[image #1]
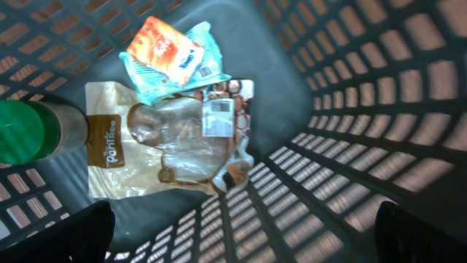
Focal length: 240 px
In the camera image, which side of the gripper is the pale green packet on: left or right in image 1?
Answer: left
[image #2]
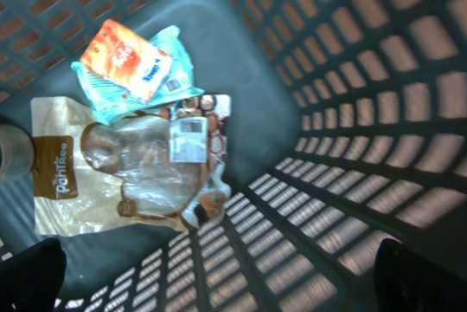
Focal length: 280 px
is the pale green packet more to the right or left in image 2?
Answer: left
